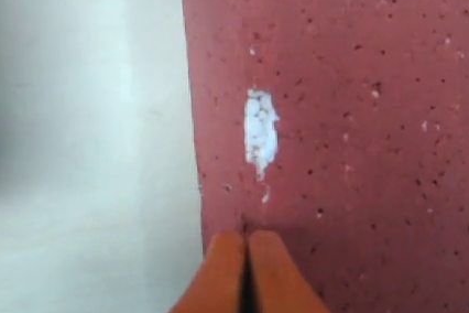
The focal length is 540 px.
The gripper-frame move from the fingertips to the flat dark-red speckled rectangular brick seen at [385, 111] is 3.2 cm right, 3.2 cm up and 1.8 cm forward.
